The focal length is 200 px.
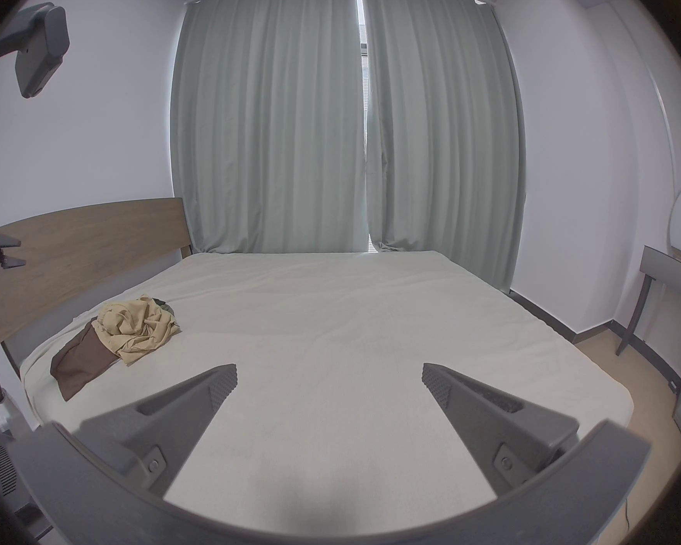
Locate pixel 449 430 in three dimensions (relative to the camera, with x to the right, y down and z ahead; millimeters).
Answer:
(196, 280, 277)

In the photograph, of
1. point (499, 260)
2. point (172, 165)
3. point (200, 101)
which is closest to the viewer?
point (200, 101)

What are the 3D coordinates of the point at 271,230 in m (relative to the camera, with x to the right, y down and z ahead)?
(-0.510, -0.312, 1.422)

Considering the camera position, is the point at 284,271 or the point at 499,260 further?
the point at 499,260

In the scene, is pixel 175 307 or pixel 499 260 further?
pixel 499 260

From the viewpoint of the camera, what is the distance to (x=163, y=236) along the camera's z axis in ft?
3.580

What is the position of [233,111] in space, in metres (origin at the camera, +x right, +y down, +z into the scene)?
(-0.758, -1.161, 1.078)

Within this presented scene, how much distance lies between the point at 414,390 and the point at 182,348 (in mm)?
612

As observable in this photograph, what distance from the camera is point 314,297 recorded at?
77.6 centimetres

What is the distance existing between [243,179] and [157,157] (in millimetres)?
734

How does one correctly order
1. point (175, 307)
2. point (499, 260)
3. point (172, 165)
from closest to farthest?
point (175, 307)
point (172, 165)
point (499, 260)

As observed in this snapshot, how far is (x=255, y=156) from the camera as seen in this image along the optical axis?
4.031 ft

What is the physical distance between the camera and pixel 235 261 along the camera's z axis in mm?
1228

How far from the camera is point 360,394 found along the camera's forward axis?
0.373m

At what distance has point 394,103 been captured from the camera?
106.6 centimetres

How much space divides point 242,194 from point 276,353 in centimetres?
124.4

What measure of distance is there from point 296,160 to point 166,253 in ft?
3.715

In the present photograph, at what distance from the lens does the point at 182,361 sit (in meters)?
0.415

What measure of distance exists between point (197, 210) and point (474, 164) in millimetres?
2168

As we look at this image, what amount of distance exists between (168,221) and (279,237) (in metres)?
0.854

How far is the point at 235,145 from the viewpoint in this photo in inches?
46.35

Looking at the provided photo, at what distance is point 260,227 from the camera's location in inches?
56.00

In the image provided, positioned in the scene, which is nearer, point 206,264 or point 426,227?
point 206,264
